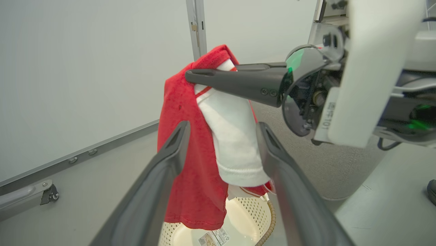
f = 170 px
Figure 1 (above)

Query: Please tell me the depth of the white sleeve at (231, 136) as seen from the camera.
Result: 14.1 centimetres
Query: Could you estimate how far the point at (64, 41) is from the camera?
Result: 52.6 centimetres
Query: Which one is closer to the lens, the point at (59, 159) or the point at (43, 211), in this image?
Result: the point at (43, 211)
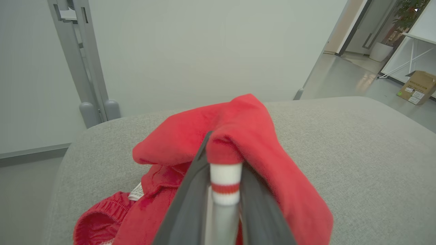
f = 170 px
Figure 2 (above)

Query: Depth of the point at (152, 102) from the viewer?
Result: 61.9 centimetres
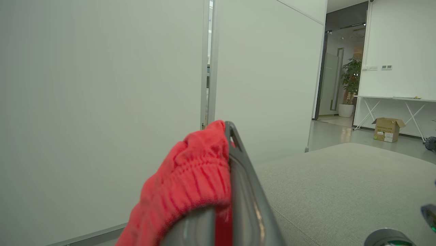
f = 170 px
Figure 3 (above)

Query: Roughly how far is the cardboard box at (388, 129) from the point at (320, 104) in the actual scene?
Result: 196.8 centimetres
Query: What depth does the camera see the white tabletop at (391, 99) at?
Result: 290.8 centimetres
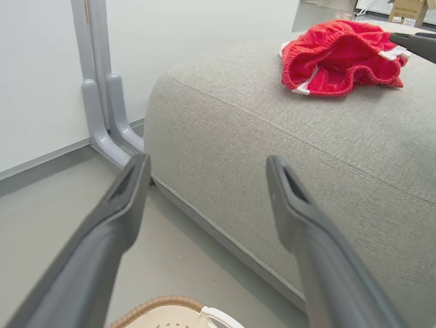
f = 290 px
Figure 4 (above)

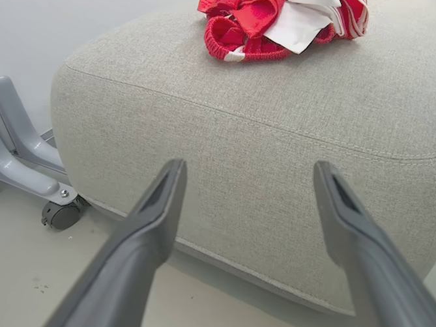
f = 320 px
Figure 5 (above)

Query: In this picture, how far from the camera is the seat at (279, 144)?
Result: 31.9 centimetres
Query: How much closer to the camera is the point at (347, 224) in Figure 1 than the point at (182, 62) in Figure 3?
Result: 22.9 centimetres
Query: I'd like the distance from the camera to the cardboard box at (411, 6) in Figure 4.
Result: 265.1 centimetres
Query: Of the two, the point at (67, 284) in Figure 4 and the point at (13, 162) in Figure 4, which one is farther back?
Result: the point at (13, 162) in Figure 4
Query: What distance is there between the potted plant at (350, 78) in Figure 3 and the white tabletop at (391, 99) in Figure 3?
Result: 142.2 centimetres
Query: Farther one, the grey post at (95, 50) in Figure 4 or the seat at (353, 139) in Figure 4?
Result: the grey post
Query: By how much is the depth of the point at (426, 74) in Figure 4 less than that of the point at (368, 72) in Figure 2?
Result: 221.9 centimetres
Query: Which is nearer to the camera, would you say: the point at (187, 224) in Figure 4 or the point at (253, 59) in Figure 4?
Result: the point at (253, 59) in Figure 4
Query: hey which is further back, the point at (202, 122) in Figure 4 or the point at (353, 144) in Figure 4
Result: the point at (202, 122) in Figure 4
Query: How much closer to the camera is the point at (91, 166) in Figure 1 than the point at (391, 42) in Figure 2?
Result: 255.4 centimetres
